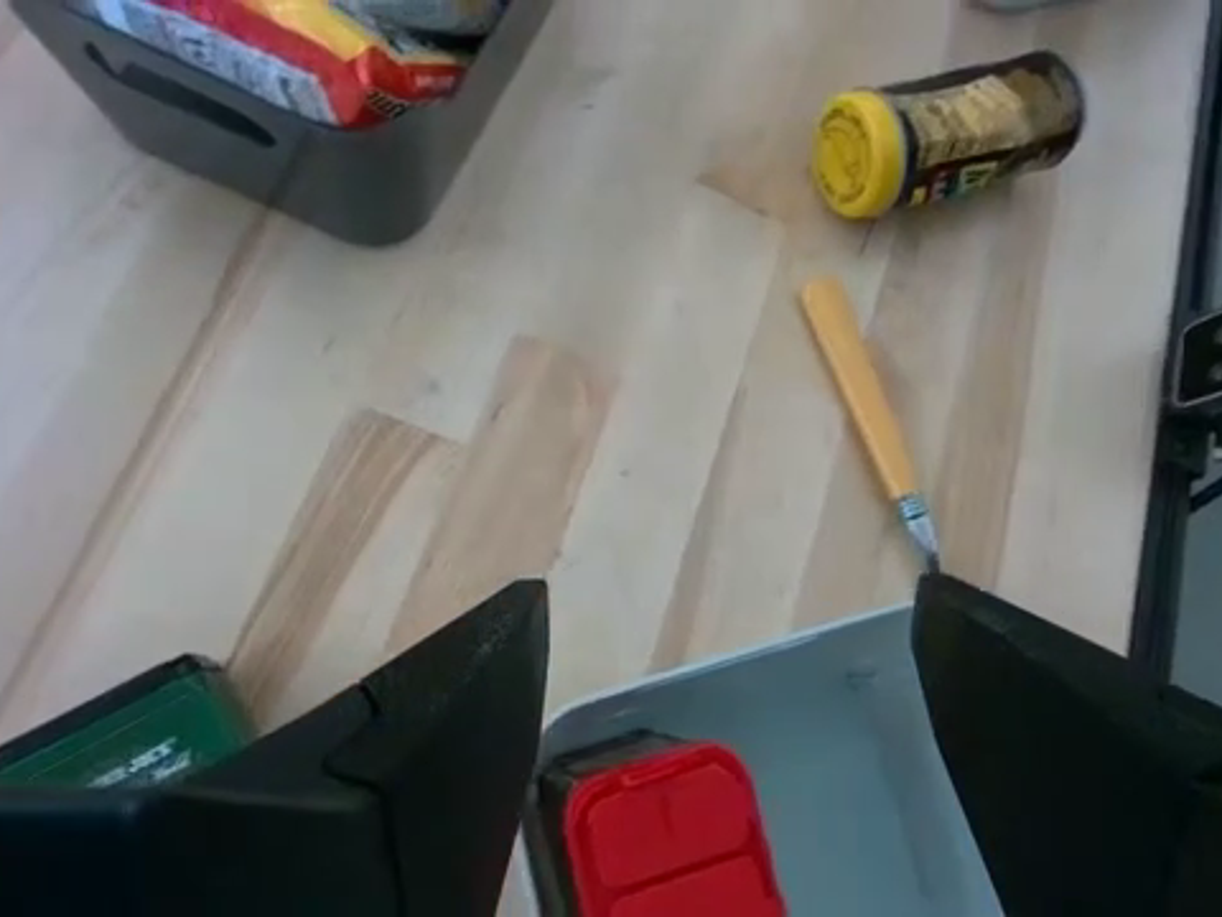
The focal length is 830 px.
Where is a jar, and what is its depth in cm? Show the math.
Pixel: (945, 133)
Opposite edges: (812, 165), (1084, 107)
Span in pixels = √((1084 - 812)² + (165 - 107)²) = 278 px
Actual span ≈ 11.6 cm
Distance = focal length · actual span / span in pixels = 830 · 11.6 / 278 = 34.6 cm
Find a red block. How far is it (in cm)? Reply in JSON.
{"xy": [655, 829], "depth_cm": 19.6}
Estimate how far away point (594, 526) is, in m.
0.299
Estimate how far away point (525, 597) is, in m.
0.098
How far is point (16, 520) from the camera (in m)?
0.259
